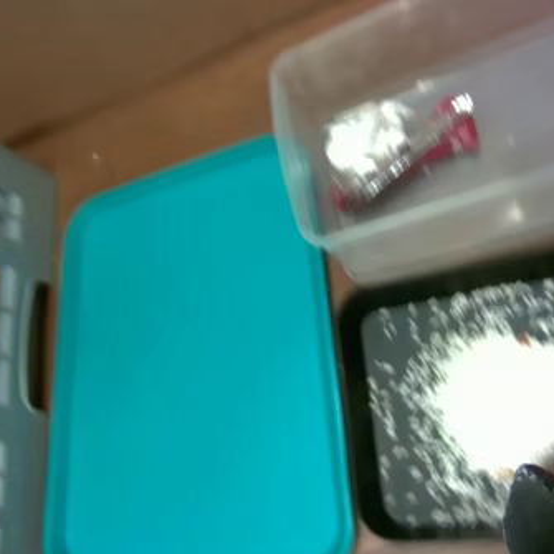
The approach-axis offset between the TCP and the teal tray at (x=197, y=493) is 28.4 cm.
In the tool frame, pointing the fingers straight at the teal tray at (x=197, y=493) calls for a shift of 4.5 cm to the left and 28.3 cm down.
